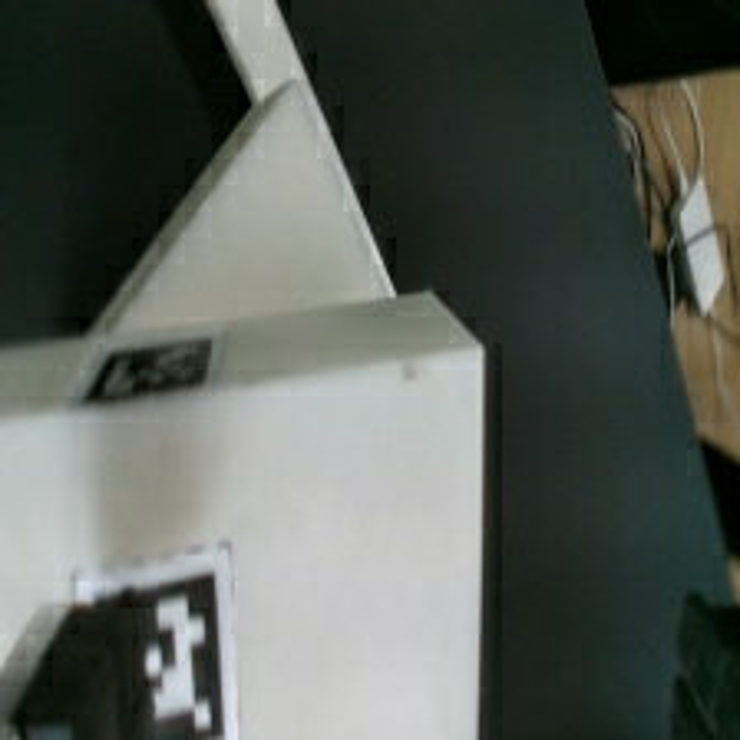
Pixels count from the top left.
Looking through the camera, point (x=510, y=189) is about 30cm away.
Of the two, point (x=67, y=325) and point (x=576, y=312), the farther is point (x=576, y=312).
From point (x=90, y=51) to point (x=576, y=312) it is 27cm.
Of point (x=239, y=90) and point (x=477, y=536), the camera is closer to point (x=477, y=536).
